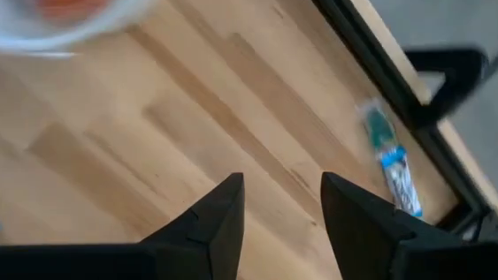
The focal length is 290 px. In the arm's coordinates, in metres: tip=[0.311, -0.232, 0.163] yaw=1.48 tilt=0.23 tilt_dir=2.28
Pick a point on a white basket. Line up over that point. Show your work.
White basket: pixel (8, 33)
Spot straight below the gripper: (243, 119)
Gap right in the picture ~ -0.124 m
Gap up in the picture ~ 0.061 m
Picture right, in the arm's axes = (cos(yaw), sin(yaw)) = (cos(1.48), sin(1.48)) = (0.091, 0.996)
Picture up, in the arm's axes = (-sin(yaw), cos(yaw)) = (-0.996, 0.091)
Move = gap right * picture right + gap up * picture up = -0.124 * (0.091, 0.996) + 0.061 * (-0.996, 0.091) = (-0.072, -0.118) m
Target = tip + move = (0.311, -0.232) + (-0.072, -0.118) = (0.239, -0.350) m
Distance to move = sqrt((-0.072)**2 + (-0.118)**2) = 0.138 m
Lined up before the move (within 0.02 m)? 0.138 >= 0.02, so no
